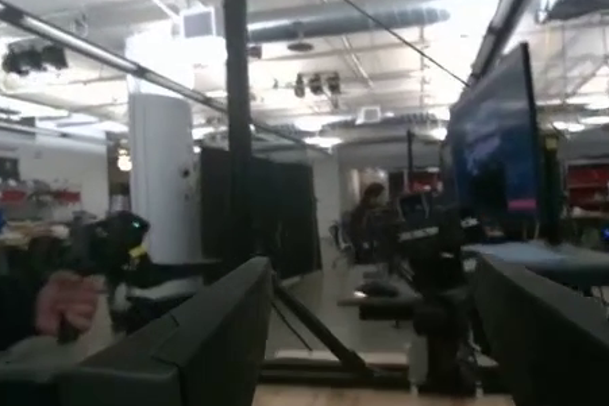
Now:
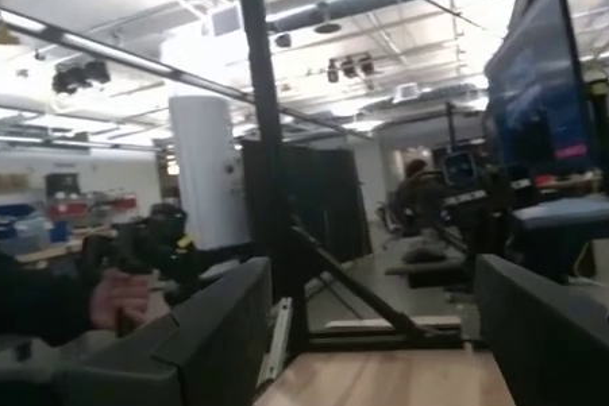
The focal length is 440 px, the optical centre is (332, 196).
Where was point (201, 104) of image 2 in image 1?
[164, 105]
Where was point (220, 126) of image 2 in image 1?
[181, 128]
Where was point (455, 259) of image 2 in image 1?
[407, 296]
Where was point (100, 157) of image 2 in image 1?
[46, 144]
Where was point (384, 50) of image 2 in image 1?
[352, 72]
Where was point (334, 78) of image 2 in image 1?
[300, 94]
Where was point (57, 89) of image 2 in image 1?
[7, 69]
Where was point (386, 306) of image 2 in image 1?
[335, 340]
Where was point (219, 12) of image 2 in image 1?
[192, 15]
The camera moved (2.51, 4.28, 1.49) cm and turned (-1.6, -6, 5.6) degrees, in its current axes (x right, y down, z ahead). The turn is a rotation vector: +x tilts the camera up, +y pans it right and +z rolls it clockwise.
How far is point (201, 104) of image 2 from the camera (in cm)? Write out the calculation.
Same point in image 1: (164, 105)
Lens distortion: small
Corrected for the turn = (164, 105) rotated by (1.6, 6, -5.6) degrees = (206, 110)
Parallax in y = 110 - 104 = 6 px, too small to triangulate
Depth ~ 482.6 cm
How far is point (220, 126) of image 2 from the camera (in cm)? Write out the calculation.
Same point in image 1: (181, 128)
Lens distortion: small
Corrected for the turn = (181, 128) rotated by (1.6, 6, -5.6) degrees = (224, 130)
Parallax in x = 224 - 220 = 4 px, too small to triangulate
Depth ~ 489.6 cm
